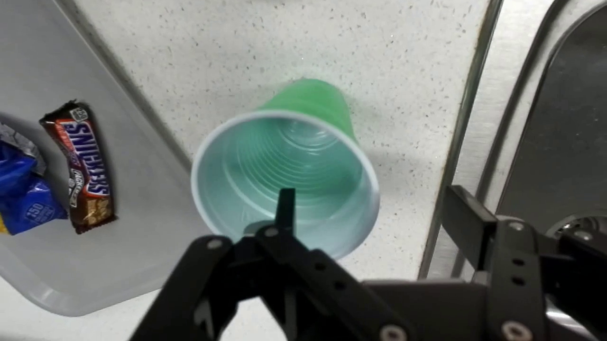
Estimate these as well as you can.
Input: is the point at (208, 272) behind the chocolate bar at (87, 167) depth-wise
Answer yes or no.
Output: No
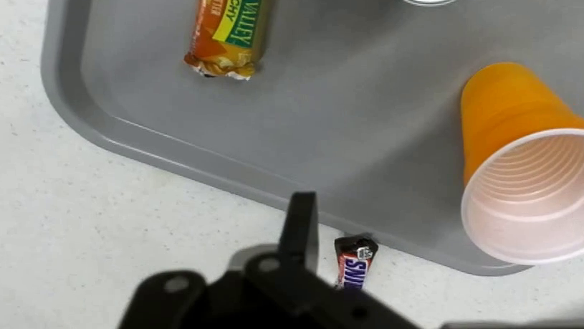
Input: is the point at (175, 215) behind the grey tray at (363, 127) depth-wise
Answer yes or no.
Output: Yes
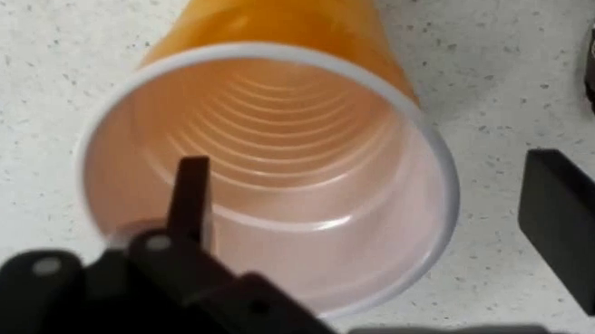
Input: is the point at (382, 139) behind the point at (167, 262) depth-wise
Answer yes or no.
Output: Yes
